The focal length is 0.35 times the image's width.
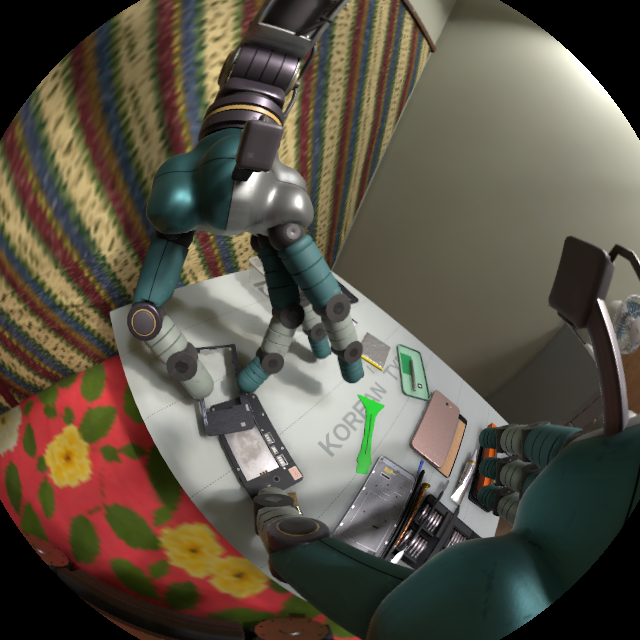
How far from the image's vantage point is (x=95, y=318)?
0.32m

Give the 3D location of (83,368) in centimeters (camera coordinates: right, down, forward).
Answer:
(-61.5, 12.6, 32.6)

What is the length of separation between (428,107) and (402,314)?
906mm

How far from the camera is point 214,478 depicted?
165mm

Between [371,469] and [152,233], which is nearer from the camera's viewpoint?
[371,469]

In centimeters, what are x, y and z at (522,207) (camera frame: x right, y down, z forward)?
(69.0, -38.3, 45.5)

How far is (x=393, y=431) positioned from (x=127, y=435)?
531 millimetres

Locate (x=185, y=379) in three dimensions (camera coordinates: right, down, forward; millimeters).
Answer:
(-128, 57, 178)

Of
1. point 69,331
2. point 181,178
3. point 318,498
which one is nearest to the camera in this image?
point 181,178

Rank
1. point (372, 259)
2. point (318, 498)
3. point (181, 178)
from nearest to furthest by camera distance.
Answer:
point (181, 178)
point (318, 498)
point (372, 259)

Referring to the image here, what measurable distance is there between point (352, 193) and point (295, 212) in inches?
28.92

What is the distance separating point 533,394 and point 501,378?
0.805 feet

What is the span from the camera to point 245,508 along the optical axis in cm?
15.3

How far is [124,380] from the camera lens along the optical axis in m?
0.38

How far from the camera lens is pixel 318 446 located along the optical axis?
23.2 cm

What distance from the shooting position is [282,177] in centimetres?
16.4

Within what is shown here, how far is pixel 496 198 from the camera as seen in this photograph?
1.671 ft

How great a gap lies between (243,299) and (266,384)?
0.561ft

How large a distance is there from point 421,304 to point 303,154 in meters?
0.70

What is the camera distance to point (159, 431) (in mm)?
174

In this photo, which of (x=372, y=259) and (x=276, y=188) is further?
(x=372, y=259)

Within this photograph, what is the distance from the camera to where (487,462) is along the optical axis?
157 mm

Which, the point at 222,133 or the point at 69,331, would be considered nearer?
the point at 222,133
